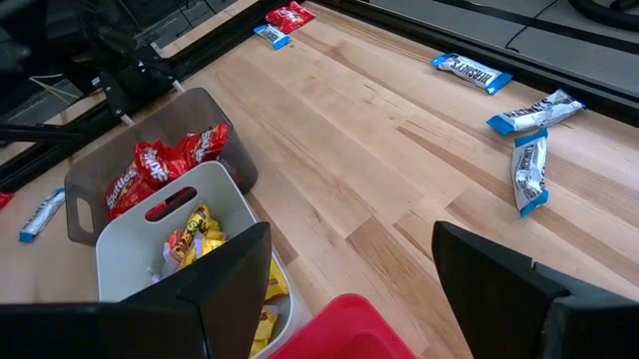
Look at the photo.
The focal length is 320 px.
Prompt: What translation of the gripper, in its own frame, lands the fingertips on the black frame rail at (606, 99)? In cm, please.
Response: 26.2 to the right, 1.9 up and 22.4 forward

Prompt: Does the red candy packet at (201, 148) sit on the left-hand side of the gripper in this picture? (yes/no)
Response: yes

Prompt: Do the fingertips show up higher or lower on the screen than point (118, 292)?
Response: higher

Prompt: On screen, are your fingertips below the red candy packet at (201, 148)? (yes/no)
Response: yes

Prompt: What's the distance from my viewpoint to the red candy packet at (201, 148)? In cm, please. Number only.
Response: 36.8

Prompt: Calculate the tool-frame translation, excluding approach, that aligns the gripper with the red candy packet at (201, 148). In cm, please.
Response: 15.4 to the left and 4.0 down

